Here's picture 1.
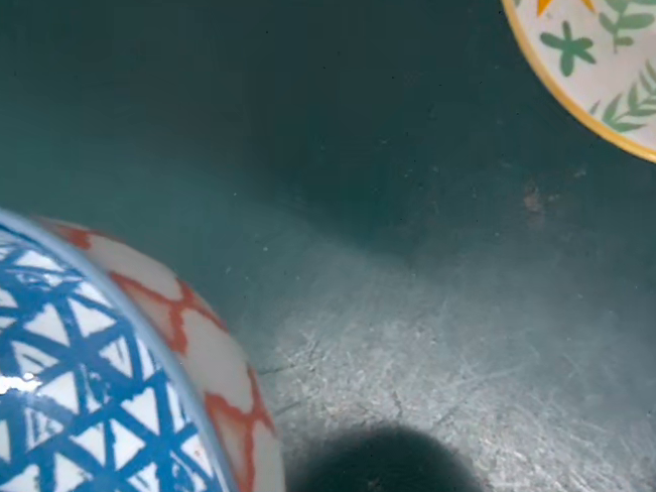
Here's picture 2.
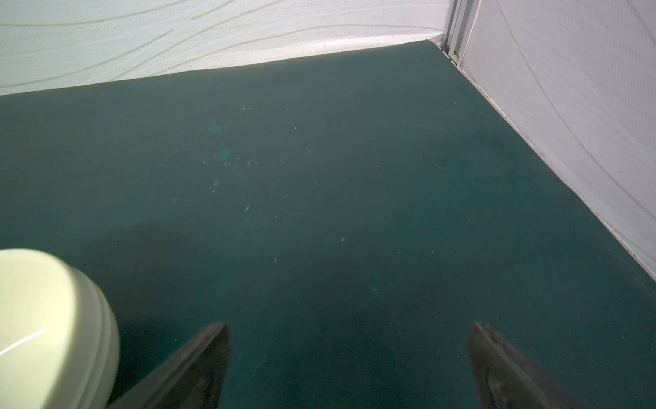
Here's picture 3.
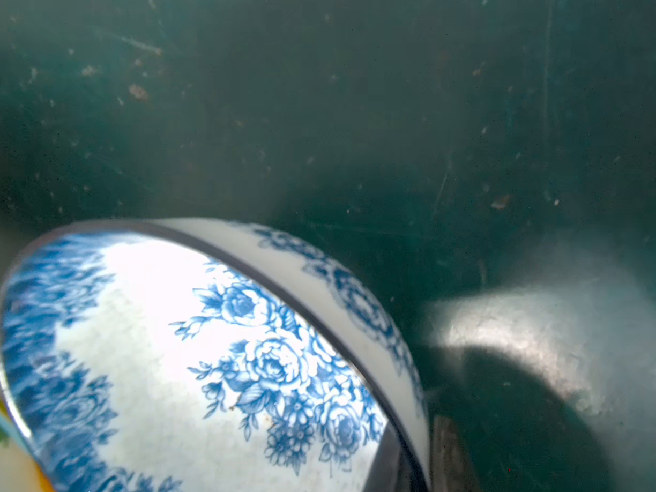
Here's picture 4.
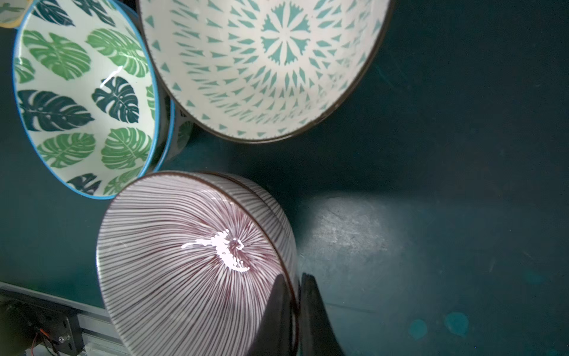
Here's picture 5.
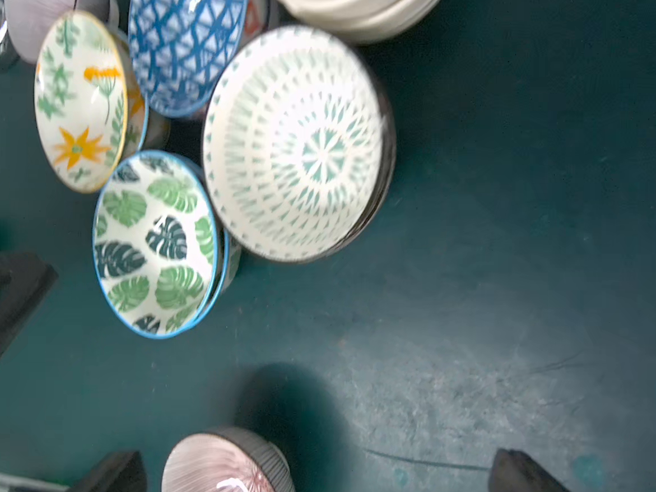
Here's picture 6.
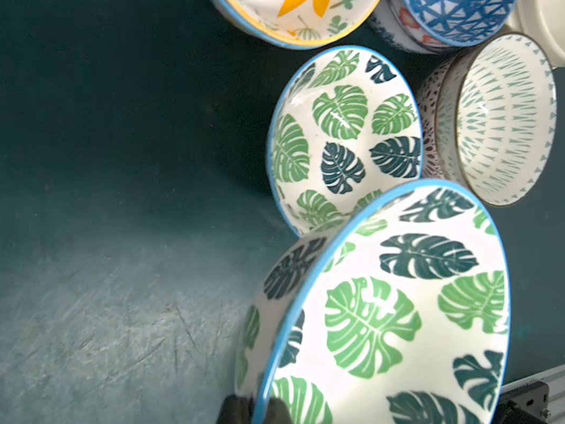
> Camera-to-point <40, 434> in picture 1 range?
I'd say 0.165m.
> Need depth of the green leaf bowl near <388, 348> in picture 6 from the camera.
It's 0.160m away.
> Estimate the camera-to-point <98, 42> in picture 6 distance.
That's 0.194m.
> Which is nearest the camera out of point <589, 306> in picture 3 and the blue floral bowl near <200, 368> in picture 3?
Point <589, 306> in picture 3 is closer.
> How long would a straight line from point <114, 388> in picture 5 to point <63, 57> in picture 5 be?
Around 0.297m, point to point.
